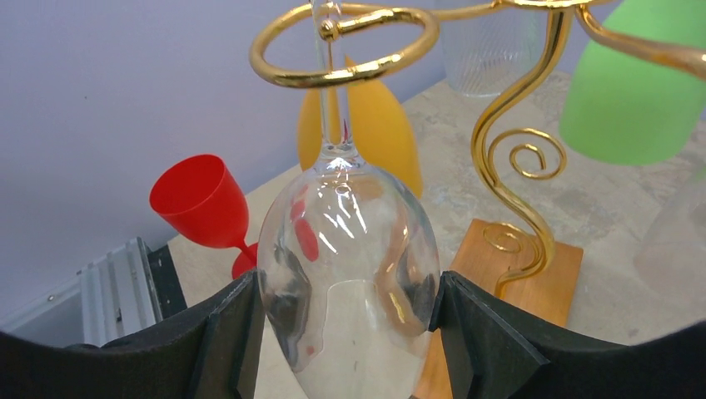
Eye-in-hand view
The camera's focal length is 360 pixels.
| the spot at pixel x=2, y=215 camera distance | 17.6 in |
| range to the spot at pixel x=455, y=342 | 4.6 in |
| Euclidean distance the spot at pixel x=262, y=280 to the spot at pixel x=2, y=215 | 20.8 in |
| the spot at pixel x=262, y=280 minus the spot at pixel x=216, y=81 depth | -14.9 in |
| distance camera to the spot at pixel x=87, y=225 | 20.2 in |
